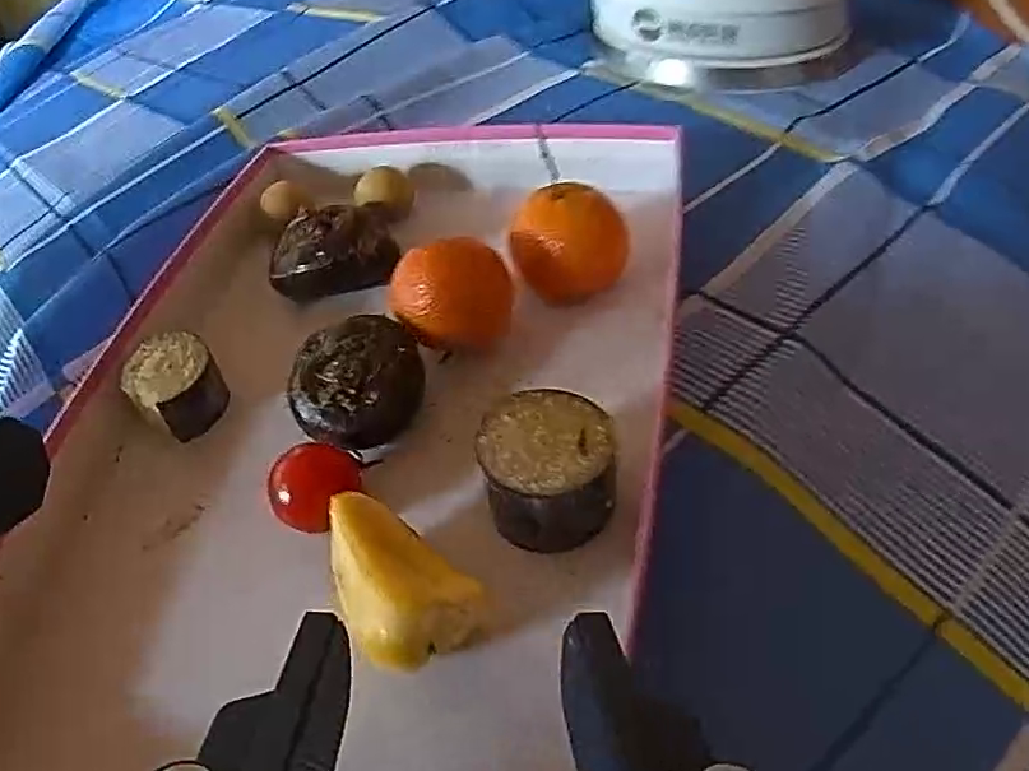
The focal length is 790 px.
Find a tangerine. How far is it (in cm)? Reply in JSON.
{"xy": [453, 291], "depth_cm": 24.0}
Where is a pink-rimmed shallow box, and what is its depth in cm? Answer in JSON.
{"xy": [91, 641], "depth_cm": 21.3}
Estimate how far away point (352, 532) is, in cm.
17.8
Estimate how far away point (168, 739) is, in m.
0.188
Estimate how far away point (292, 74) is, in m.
0.437
